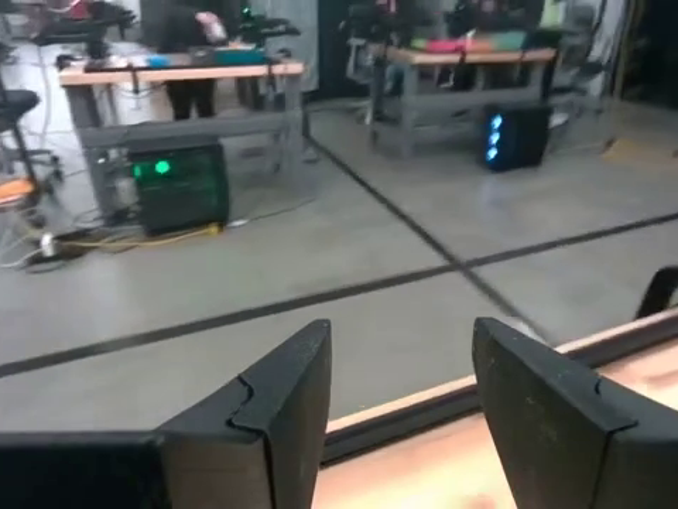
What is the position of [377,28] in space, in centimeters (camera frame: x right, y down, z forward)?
(30.6, -175.4, 354.9)

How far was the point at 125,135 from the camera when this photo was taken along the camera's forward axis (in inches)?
99.28

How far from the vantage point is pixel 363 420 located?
1.354ft

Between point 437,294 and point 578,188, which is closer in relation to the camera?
point 437,294

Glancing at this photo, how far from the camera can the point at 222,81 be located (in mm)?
2881

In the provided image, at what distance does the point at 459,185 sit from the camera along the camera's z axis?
3379mm

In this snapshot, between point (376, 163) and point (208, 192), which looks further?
point (376, 163)

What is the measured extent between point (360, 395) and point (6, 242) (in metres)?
2.292

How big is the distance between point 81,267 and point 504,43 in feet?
10.644

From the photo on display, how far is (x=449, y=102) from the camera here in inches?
136.49

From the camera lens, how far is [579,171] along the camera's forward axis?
11.913ft

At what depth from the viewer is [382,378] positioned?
1688 millimetres

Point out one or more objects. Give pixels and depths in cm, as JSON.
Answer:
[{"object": "green light", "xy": [163, 168], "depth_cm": 256.8}, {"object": "blue light", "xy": [496, 137], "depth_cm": 348.3}]

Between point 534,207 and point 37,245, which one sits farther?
point 534,207

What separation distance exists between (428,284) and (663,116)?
4.486 metres

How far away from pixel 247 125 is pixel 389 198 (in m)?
1.048

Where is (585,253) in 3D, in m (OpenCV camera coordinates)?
(1.384, -0.004, 2.475)

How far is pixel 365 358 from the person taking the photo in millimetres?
1785
